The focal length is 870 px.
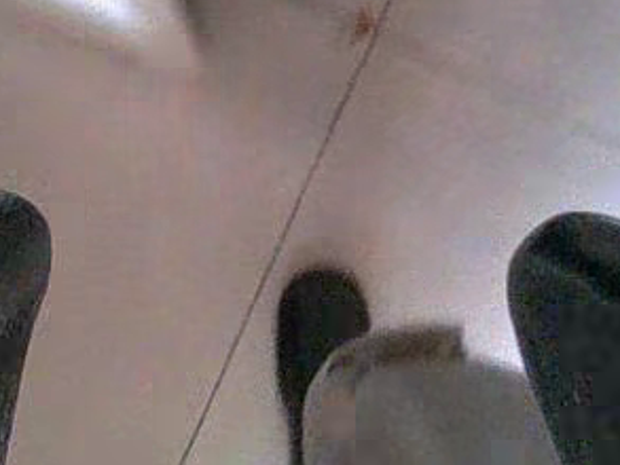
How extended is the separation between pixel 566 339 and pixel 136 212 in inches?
21.63

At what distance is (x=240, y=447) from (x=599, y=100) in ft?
1.190

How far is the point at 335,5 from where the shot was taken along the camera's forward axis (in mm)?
612

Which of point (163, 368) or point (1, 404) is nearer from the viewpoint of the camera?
point (1, 404)

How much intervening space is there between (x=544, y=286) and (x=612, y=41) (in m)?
0.579

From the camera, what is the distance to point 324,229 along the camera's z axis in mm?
634

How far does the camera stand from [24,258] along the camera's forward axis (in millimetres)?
91

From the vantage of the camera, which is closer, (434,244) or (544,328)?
(544,328)

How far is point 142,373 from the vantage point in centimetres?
63.4

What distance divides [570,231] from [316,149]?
53.2 centimetres

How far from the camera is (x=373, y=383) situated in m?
0.319

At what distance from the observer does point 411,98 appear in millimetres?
626

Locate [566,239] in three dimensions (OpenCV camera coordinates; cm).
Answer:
(2.8, 0.1, 9.7)

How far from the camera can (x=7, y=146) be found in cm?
60.8

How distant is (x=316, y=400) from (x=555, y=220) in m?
0.266

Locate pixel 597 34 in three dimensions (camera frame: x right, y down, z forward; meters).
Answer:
(0.203, -0.141, 0.628)

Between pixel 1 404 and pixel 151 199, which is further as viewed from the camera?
pixel 151 199

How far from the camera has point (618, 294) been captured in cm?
8.3

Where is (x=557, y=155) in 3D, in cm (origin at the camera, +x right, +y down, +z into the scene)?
(17.7, -5.6, 63.8)

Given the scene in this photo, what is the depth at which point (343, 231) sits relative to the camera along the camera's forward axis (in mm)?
636

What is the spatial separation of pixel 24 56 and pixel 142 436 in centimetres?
29.3
